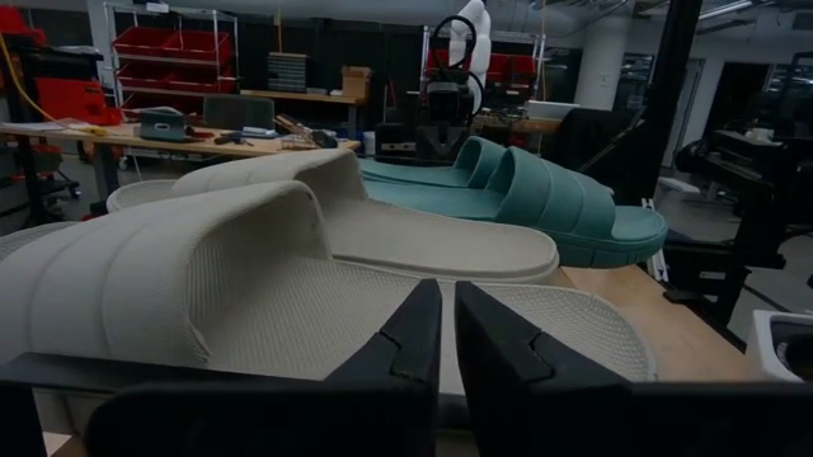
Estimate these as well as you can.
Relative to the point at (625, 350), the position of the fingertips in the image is higher.
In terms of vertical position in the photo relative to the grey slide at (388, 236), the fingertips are further down.
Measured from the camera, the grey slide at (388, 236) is 9 inches away.
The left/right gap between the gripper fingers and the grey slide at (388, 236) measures 1 inch left.
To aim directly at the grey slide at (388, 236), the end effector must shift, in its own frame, down.
